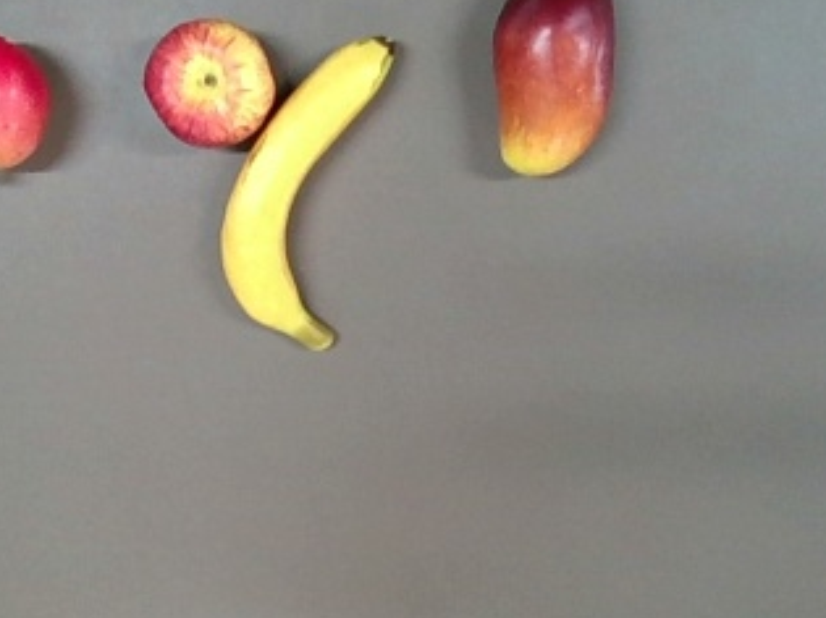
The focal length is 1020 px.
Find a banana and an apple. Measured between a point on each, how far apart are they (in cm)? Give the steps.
Banana: pixel (263, 200), depth ≈ 59.8 cm
Apple: pixel (213, 82), depth ≈ 56.8 cm
Gap across the image ≈ 6.7 cm
Depth gap = 59.8 − 56.8 = 3.0 cm
Total distance = √(gap across the image² + depth gap²) = √(6.7² + 3.0²) = 7.3 cm
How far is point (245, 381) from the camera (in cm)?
66.5
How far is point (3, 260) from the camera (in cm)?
66.4
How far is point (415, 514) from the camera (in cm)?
67.2
